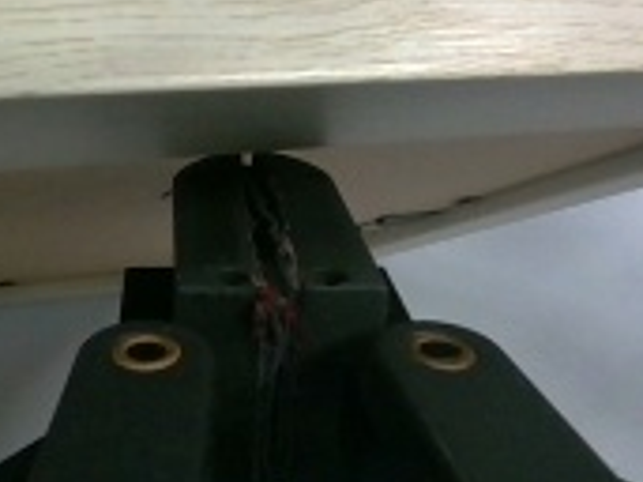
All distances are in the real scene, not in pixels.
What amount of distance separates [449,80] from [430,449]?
0.056m

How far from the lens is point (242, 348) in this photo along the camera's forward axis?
0.271ft

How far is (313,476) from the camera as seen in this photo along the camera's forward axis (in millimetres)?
85

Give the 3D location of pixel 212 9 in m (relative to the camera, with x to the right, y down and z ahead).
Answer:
(-0.011, -0.024, 0.082)

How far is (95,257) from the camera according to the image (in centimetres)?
22.2

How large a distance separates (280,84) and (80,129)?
0.027 meters

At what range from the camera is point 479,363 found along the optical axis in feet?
0.250

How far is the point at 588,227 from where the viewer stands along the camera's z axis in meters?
0.348

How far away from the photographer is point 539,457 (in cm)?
6.5

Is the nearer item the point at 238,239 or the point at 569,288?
the point at 238,239

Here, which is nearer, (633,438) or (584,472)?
(584,472)

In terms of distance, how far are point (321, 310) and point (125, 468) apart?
0.028 meters

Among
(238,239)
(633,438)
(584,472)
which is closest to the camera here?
(584,472)

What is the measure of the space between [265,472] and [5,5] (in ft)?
0.173

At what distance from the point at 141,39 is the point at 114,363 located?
0.031 metres

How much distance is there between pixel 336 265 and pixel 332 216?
0.011 meters

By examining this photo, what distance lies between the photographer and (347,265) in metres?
0.085

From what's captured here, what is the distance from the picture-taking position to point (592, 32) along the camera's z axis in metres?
0.119

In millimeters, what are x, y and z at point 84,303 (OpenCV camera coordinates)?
(-74, 19, 247)

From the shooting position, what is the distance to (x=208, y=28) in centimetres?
8.3

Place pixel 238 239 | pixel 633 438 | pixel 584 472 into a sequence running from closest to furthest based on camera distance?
1. pixel 584 472
2. pixel 238 239
3. pixel 633 438

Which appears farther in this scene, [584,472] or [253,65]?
[253,65]

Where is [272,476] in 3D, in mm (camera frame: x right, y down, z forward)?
(-5, 24, 86)
